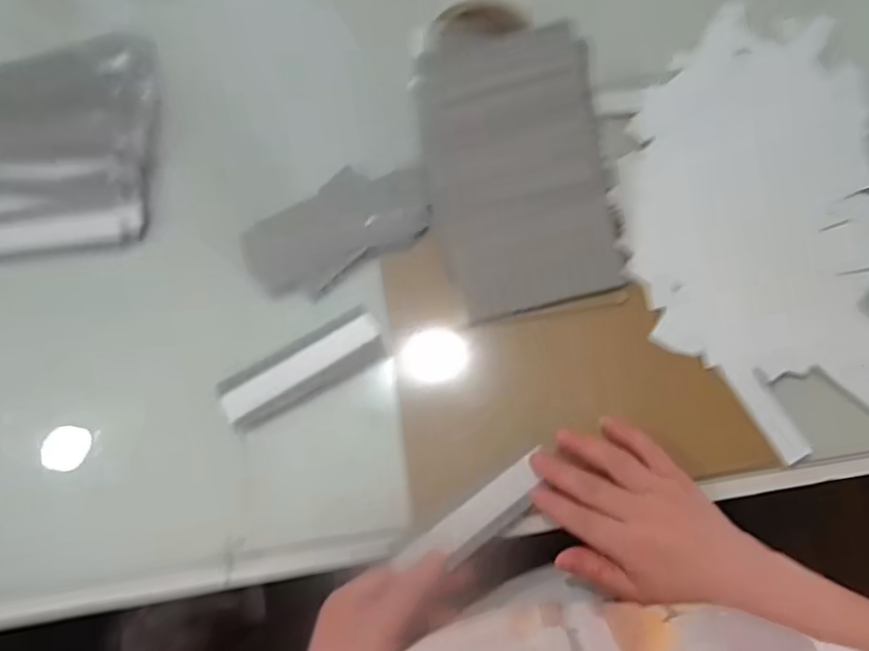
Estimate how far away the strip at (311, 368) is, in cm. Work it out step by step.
Edge pixels: (223, 414), (380, 327)
Physical size ≈ 13.8 cm
Size in the image = √((380 − 223)² + (414 − 327)²) = 179 px
Focal length ≈ 600 px
Distance from the camera = focal length × physical size / size in the image = 600 × 13.8 / 179 = 46.3 cm
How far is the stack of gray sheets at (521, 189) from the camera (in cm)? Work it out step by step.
Edge pixels: (489, 35), (537, 309)
Physical size ≈ 20.8 cm
Size in the image = √((537 − 489)² + (309 − 35)²) = 278 px
Distance from the camera = focal length × physical size / size in the image = 600 × 20.8 / 278 = 44.9 cm
